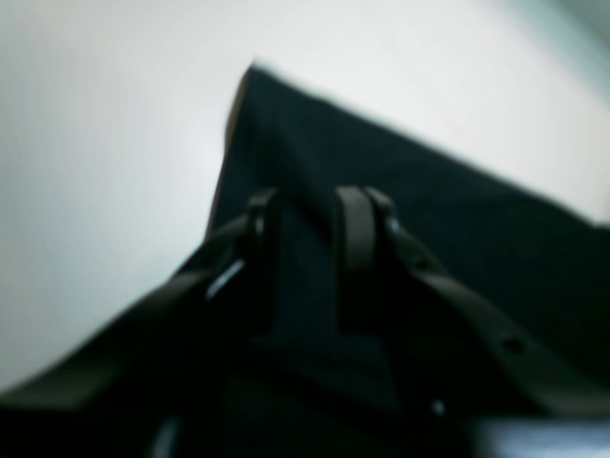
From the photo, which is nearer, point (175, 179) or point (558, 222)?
point (175, 179)

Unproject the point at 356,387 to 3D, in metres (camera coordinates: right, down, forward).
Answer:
(0.030, 0.093, 0.200)

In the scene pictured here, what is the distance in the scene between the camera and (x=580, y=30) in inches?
18.86

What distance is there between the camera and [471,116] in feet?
1.08

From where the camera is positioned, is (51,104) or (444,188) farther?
(444,188)

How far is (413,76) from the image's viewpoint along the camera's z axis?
313 millimetres

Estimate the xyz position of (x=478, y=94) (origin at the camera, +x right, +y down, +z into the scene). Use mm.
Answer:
(174, -135, 342)

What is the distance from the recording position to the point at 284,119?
243 millimetres

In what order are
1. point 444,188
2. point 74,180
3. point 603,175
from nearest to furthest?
point 74,180 < point 444,188 < point 603,175

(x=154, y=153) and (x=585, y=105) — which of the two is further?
(x=585, y=105)

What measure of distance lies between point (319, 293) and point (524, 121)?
0.31 metres

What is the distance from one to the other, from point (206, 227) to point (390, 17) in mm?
272

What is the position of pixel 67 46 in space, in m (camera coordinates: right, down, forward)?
(-0.139, -0.107, 0.204)

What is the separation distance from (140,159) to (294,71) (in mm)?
134

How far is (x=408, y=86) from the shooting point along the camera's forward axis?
30.6cm

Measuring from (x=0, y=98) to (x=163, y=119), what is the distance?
0.261 feet

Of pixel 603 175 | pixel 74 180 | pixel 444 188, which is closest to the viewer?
pixel 74 180

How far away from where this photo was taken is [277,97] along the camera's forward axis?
24.9 cm

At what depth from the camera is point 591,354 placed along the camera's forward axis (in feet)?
0.88

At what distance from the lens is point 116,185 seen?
191 mm

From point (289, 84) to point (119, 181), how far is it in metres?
0.14

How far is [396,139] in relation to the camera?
274 mm

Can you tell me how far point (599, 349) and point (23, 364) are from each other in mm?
386
